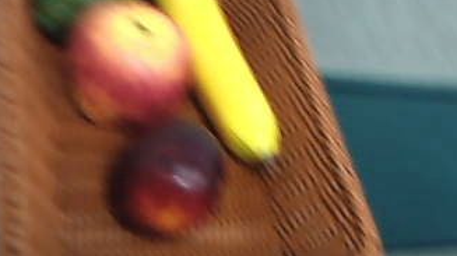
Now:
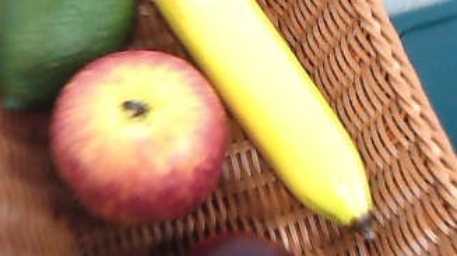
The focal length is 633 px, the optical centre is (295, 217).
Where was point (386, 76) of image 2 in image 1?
[302, 81]
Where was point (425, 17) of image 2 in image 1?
[328, 80]
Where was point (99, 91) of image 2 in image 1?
[119, 10]
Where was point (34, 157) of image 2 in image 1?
[45, 64]
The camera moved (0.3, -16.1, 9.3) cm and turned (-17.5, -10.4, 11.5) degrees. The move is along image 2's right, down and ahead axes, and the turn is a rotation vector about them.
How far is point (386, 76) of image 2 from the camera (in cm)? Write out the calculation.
In image 1: (302, 81)
Lens distortion: small
Without the rotation = (302, 81) rotated by (17.5, 10.4, -11.5) degrees = (374, -157)
Parallax in y = -157 - 76 = -233 px
Pixels from centre = -157 - 217 = -374 px
Depth = (focal length × move down - pixels from centre × move ahead) / parallax = (633 × (-16.1) - (-374) × 9.3) / (-233) = (-10191.3 - (-3478.2)) / (-233) = -6713.1 / (-233) = 28.8 cm
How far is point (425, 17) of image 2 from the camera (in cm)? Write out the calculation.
In image 1: (328, 80)
Lens distortion: small
Without the rotation = (328, 80) rotated by (17.5, 10.4, -11.5) degrees = (403, -167)
Parallax in y = -167 - 17 = -184 px
Pixels from centre = -167 - 217 = -384 px
Depth = (focal length × move down - pixels from centre × move ahead) / parallax = (633 × (-16.1) - (-384) × 9.3) / (-184) = (-10191.3 - (-3571.2)) / (-184) = -6620.1 / (-184) = 36.0 cm
